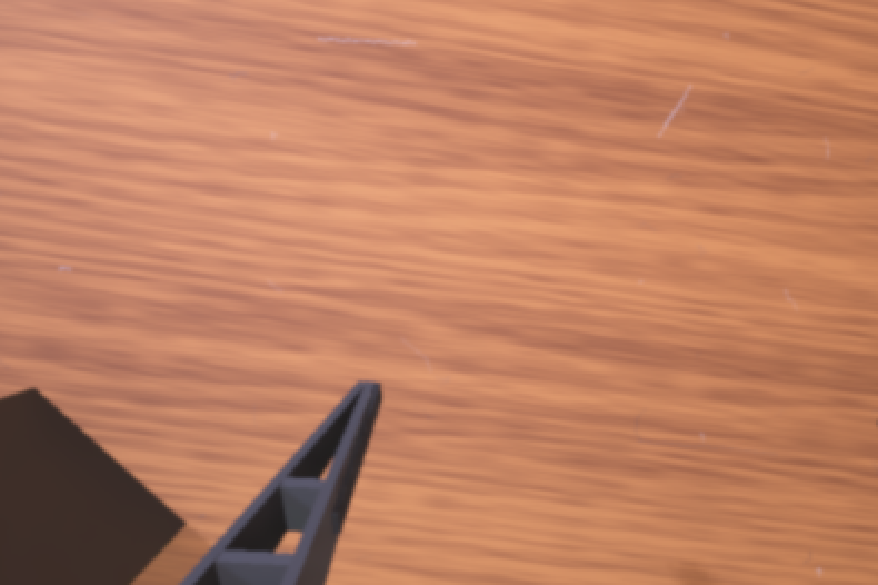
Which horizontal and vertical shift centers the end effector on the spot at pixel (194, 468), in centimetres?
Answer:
10.5 to the left; 5.0 down
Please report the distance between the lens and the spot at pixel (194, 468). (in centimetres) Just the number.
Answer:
17.6
